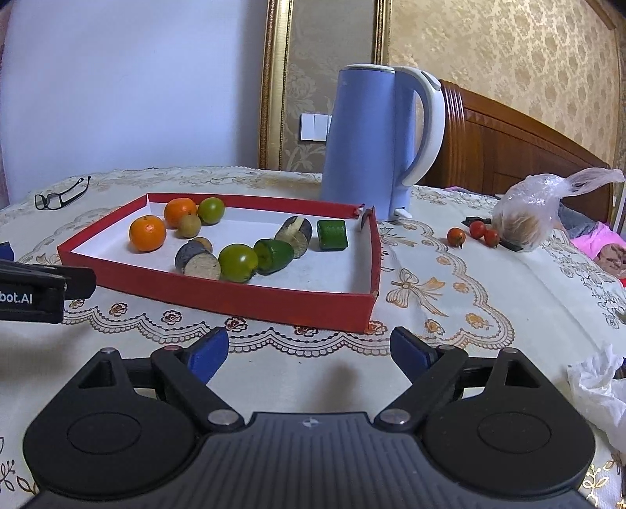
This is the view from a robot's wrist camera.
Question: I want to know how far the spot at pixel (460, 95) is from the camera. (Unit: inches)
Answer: The spot at pixel (460, 95) sits 34.6 in from the camera.

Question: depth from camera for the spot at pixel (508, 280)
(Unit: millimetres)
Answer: From where the picture was taken, the spot at pixel (508, 280) is about 289 mm away.

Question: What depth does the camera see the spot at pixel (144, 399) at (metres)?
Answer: In this image, the depth of the spot at pixel (144, 399) is roughly 0.056 m.

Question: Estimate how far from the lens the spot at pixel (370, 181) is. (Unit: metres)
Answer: The spot at pixel (370, 181) lies at roughly 0.398 m from the camera.

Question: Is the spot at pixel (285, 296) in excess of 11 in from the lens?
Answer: no

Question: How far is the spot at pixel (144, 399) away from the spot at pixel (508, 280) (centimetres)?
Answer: The estimated distance from the spot at pixel (508, 280) to the spot at pixel (144, 399) is 36.1 cm.

